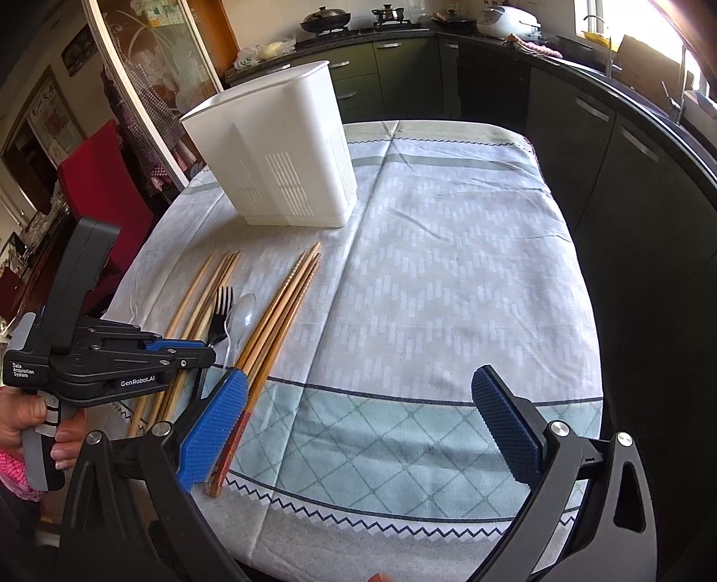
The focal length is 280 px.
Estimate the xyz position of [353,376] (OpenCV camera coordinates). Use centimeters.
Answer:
(-0.2, 5.8, 19.2)

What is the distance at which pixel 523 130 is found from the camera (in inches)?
30.57

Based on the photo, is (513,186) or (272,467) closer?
(272,467)

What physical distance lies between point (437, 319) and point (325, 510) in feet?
0.528

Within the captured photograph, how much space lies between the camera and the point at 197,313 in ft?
0.828

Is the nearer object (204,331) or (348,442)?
(348,442)

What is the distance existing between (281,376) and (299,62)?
170.8 cm

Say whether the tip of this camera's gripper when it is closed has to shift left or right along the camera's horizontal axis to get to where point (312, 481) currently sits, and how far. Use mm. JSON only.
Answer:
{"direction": "left", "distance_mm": 31}

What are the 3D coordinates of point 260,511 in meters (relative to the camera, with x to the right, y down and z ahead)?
(-0.069, 0.156, 0.146)

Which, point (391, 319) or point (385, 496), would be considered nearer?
point (385, 496)

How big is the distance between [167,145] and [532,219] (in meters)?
1.333

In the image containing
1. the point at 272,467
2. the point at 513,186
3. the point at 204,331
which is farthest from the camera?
the point at 513,186

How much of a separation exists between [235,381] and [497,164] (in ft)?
1.170

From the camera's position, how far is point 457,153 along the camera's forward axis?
31.4cm

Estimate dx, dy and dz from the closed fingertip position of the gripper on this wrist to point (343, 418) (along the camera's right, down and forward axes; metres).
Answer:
(-0.010, 0.048, 0.047)

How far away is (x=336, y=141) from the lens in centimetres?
21.0

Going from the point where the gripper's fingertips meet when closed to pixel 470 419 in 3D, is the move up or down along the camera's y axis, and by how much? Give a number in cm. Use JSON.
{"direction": "down", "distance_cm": 4.5}

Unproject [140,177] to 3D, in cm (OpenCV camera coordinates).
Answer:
(-128.7, -70.7, 115.0)

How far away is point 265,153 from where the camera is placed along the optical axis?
0.671 feet

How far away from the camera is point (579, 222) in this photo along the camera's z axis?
651 millimetres

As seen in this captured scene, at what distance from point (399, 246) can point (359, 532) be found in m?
0.233

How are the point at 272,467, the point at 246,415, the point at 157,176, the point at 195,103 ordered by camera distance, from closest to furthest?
the point at 272,467, the point at 246,415, the point at 195,103, the point at 157,176

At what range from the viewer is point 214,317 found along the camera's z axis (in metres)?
0.245

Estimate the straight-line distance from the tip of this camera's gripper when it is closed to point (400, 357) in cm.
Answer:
7.1

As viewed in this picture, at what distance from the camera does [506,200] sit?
25.3 cm

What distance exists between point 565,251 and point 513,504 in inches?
8.76

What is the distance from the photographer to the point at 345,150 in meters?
0.232
